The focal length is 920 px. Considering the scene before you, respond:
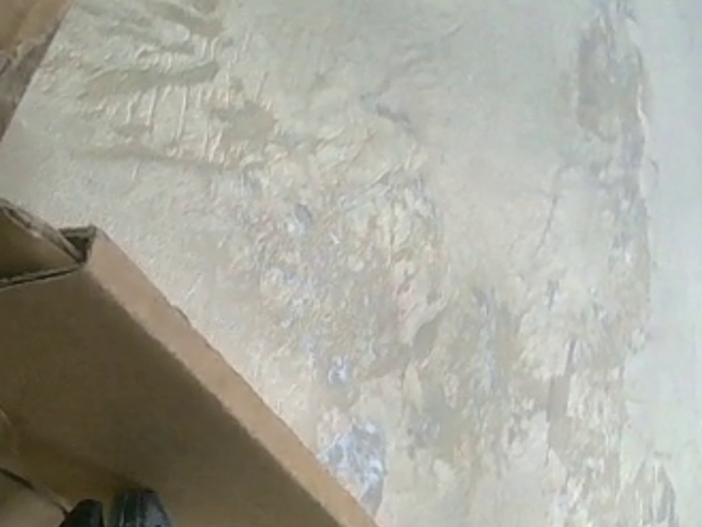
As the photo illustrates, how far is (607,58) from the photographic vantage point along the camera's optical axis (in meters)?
0.411

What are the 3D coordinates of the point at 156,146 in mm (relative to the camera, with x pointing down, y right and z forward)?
(-24, -41, 189)

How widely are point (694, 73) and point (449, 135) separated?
0.266 metres

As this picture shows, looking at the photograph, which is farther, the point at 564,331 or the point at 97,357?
the point at 564,331

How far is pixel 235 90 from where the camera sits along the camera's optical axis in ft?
0.694

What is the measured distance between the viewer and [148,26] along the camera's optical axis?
0.190 m

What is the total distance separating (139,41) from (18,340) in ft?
0.315

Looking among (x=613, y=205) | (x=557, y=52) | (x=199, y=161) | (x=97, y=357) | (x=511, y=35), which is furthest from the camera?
(x=613, y=205)

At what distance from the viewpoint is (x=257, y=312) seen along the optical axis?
213mm

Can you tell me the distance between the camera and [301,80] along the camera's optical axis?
23.3cm

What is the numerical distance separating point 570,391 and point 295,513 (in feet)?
0.829

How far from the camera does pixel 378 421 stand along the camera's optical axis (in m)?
0.252

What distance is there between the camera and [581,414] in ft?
1.218

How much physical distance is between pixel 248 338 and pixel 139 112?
57 mm

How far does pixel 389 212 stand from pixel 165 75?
90 millimetres

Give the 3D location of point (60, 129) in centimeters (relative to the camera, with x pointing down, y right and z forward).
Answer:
(-2.5, -5.5, 16.8)

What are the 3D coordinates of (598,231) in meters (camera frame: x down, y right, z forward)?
(-0.011, 0.095, 0.393)

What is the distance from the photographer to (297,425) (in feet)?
0.730

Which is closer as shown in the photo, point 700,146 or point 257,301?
point 257,301

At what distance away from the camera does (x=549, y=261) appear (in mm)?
352

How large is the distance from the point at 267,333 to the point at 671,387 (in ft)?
0.996

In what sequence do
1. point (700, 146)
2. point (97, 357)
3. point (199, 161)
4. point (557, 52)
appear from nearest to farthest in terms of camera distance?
1. point (97, 357)
2. point (199, 161)
3. point (557, 52)
4. point (700, 146)

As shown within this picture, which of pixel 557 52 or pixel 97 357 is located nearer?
pixel 97 357
